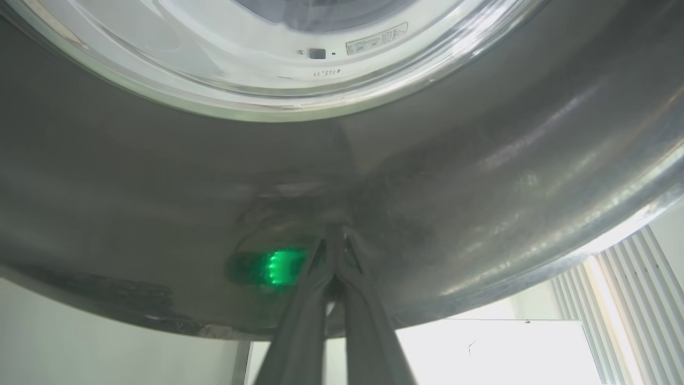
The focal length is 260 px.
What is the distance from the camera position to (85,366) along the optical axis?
44.2cm

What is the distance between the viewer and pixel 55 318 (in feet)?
1.307

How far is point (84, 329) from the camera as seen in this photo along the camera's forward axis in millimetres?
451

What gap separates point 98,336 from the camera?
18.80 inches

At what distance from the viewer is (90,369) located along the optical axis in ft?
1.480

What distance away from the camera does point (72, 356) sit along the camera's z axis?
0.422 m
